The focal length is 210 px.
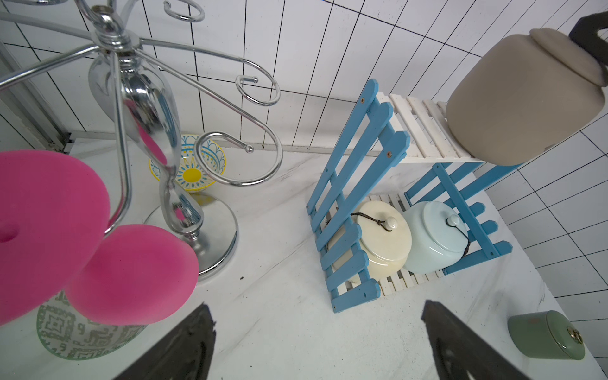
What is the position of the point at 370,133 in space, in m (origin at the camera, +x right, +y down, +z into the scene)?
(0.065, -0.062, 0.248)

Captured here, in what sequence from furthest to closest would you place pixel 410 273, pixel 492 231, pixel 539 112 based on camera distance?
pixel 410 273 → pixel 492 231 → pixel 539 112

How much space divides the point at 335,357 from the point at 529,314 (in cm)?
45.7

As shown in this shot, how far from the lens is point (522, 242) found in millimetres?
687

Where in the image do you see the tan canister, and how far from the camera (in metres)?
[519, 99], 0.202 metres

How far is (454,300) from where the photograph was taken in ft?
1.573

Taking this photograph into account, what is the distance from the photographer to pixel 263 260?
0.386 m

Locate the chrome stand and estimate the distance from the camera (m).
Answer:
(138, 99), 0.152 m

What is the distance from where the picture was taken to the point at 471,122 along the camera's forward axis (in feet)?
0.800

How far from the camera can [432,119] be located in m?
0.283

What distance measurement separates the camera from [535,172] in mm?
651

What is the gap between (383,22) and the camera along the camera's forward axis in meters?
0.364

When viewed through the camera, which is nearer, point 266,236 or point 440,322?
point 440,322

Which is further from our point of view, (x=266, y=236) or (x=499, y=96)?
(x=266, y=236)

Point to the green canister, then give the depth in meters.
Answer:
(546, 336), 0.421 meters

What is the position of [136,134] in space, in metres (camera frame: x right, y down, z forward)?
(-0.141, -0.042, 0.168)

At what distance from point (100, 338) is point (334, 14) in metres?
0.522

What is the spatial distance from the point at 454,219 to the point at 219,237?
413mm

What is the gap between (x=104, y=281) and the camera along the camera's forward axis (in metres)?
0.146

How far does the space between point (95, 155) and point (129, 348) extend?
0.315m
